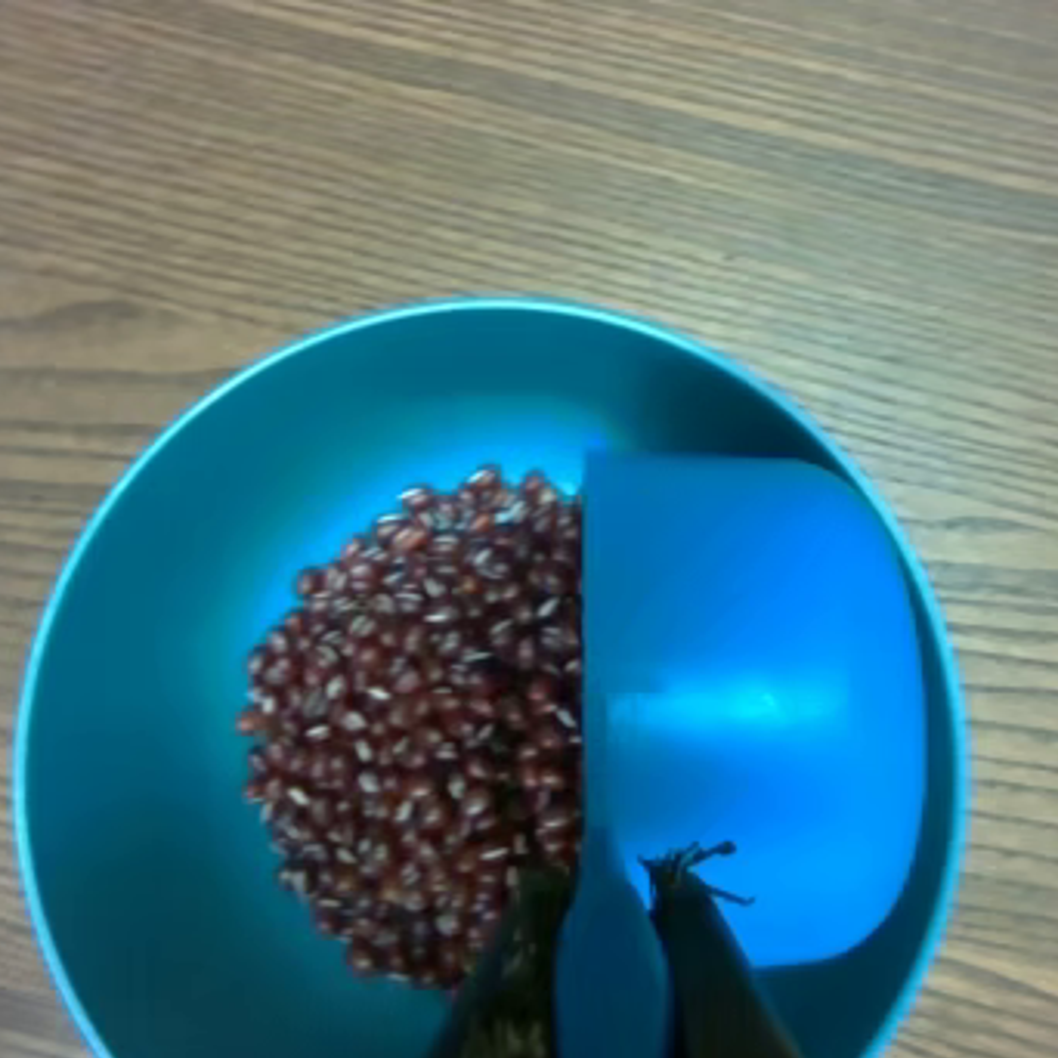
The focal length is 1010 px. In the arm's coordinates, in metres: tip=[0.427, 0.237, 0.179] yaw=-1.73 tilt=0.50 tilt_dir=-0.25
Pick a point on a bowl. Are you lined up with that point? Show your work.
Bowl: at (221, 1006)
Spot straight below the gripper: (611, 720)
Offset right in the image ~ -0.077 m
Offset up in the image ~ -0.048 m
Image right, in the arm's axes = (cos(yaw), sin(yaw)) = (cos(-1.73), sin(-1.73)) = (-0.159, -0.987)
Image up, in the arm's axes = (-sin(yaw), cos(yaw)) = (0.987, -0.159)
Move = offset right * image right + offset up * image up = -0.077 * (-0.159, -0.987) + (-0.048) * (0.987, -0.159) = (-0.035, 0.084) m
Target = tip + move = (0.427, 0.237) + (-0.035, 0.084) = (0.392, 0.321) m
Length of the move = sqrt((-0.035)**2 + 0.084**2) = 0.091 m
Lined up (within 0.02 m)? 0.091 >= 0.02, so no
